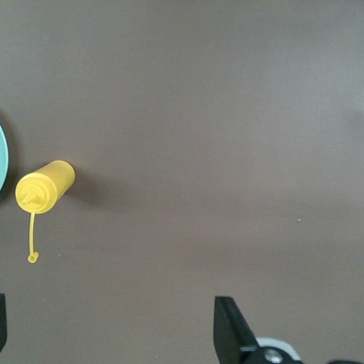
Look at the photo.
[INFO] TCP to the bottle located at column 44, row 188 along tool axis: 23.3 centimetres.
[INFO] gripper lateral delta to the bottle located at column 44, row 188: 8.8 centimetres to the left.
